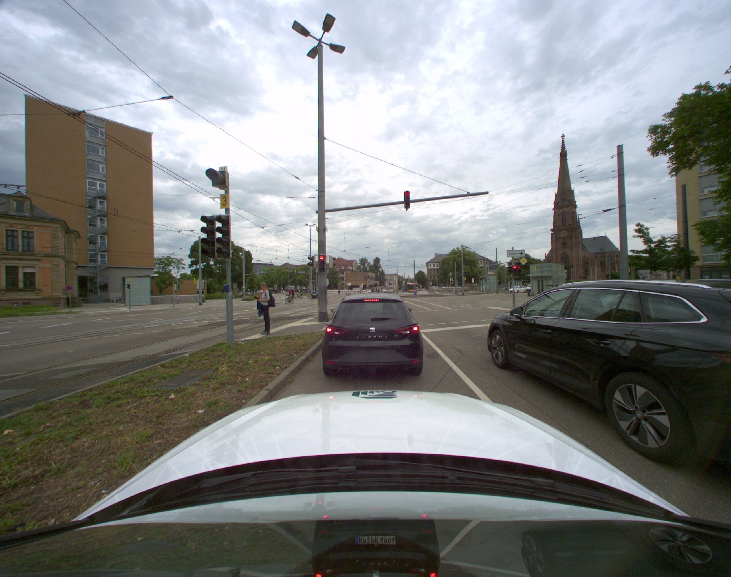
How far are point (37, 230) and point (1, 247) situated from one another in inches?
136

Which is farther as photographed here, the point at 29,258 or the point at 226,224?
the point at 29,258

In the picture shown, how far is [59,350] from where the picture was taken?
8212 mm

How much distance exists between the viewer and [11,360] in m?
6.93

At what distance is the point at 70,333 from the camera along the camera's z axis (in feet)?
40.0

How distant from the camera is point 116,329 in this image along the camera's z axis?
1333 cm

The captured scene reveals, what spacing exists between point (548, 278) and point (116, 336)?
41.2 meters

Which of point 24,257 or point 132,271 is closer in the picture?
point 24,257

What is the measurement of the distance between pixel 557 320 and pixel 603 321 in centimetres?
55

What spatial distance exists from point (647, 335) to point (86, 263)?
79.1 m

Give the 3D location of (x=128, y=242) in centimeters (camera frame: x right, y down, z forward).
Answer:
(-5232, -951, 5918)

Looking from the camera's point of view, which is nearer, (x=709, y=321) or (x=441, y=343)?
(x=709, y=321)

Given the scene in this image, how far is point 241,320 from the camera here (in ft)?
50.7

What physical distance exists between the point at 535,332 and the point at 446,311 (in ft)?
50.1

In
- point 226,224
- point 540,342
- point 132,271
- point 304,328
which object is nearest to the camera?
point 540,342

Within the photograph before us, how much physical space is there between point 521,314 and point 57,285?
164ft

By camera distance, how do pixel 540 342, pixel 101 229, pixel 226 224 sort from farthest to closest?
pixel 101 229 → pixel 226 224 → pixel 540 342

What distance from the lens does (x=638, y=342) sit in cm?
260

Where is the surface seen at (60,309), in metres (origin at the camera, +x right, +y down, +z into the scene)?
(-36.72, 2.67, 32.36)

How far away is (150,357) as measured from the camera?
6875mm

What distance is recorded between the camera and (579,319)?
3331 millimetres

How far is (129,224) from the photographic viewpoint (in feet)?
194

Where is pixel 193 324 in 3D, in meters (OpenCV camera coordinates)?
(-9.33, 1.94, 14.38)
